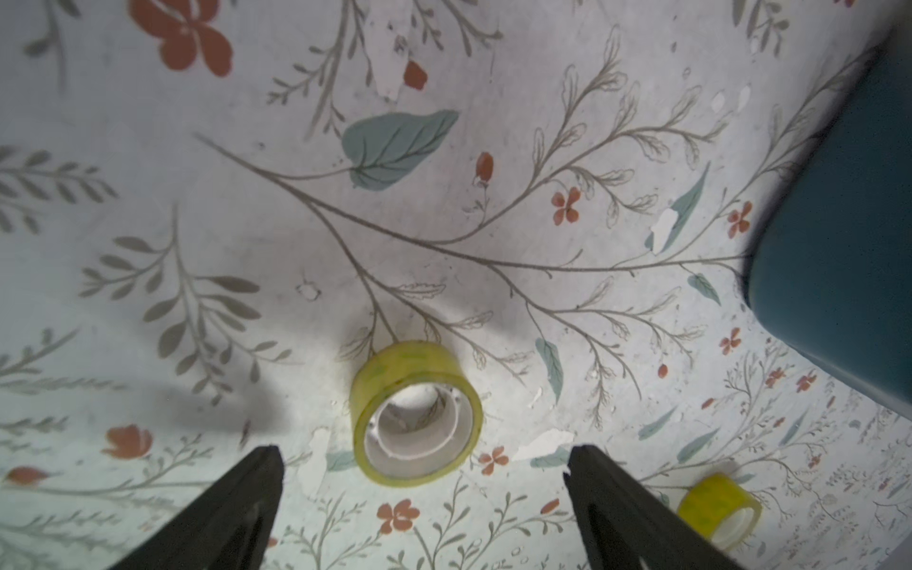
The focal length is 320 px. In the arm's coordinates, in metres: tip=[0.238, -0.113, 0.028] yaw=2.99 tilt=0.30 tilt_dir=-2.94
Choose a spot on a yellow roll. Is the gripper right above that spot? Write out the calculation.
Yellow roll: pixel (417, 412)
Where the gripper would land: (415, 404)
Error right in the picture ≈ 0.000 m
Error up in the picture ≈ -0.004 m
Picture right, in the arm's axes = (cos(yaw), sin(yaw)) = (cos(2.99), sin(2.99)) = (-0.989, 0.151)
Picture up, in the arm's axes = (-sin(yaw), cos(yaw)) = (-0.151, -0.989)
Move = error right × picture right + error up × picture up = 0.000 × (-0.989, 0.151) + (-0.004) × (-0.151, -0.989) = (0.001, 0.004) m
Goal = tip + move = (0.238, -0.113) + (0.001, 0.004) = (0.239, -0.109) m
Length of the move = √(0.001² + 0.004²) = 0.004 m
Lined up (within 0.02 m)? 0.004 < 0.02, so yes
